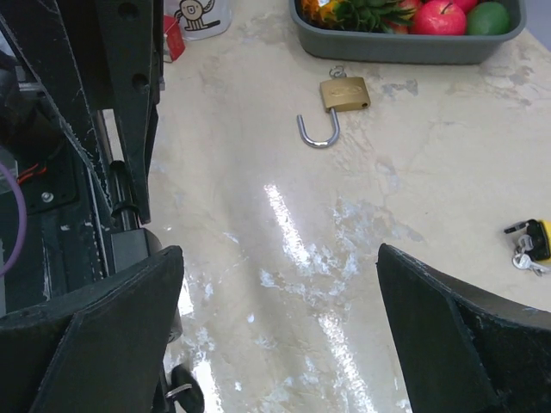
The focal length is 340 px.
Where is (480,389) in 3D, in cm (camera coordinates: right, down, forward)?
(4.3, 3.8, 7.2)

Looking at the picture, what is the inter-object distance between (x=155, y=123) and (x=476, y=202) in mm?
406

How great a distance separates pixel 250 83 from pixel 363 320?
38.1 cm

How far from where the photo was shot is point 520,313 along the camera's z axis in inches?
2.93

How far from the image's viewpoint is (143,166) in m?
0.18

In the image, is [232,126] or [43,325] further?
[232,126]

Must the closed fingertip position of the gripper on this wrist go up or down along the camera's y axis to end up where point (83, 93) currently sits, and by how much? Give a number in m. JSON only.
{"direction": "up", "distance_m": 0.073}

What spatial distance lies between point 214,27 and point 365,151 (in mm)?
329

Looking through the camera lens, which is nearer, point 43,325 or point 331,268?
point 43,325

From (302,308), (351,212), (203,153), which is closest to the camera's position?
(302,308)

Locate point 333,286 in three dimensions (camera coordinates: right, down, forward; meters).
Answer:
(0.060, 0.087, 0.394)

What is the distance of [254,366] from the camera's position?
360mm

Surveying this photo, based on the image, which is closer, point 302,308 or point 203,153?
point 302,308

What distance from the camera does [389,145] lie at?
47.2 centimetres

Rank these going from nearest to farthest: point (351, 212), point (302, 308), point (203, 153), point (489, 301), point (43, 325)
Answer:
point (43, 325) → point (489, 301) → point (302, 308) → point (351, 212) → point (203, 153)

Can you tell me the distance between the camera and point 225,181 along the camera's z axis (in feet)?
1.49

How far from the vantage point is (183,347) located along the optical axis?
37.0 centimetres

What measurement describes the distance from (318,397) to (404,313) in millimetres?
279

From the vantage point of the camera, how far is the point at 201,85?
526 mm

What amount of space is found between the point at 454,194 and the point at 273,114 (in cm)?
27.2

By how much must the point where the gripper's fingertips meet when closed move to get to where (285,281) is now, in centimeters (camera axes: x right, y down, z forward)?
(0.5, 6.4, 24.8)

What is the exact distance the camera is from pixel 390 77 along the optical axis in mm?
525

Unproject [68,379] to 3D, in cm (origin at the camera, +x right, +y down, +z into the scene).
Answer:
(-4.4, 3.5, 6.9)

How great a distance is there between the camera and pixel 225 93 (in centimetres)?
51.8

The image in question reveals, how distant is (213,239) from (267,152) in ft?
0.47

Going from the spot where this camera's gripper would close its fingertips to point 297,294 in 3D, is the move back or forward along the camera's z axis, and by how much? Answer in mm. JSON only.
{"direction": "forward", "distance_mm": 241}

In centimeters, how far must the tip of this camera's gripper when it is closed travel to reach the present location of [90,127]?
11.0
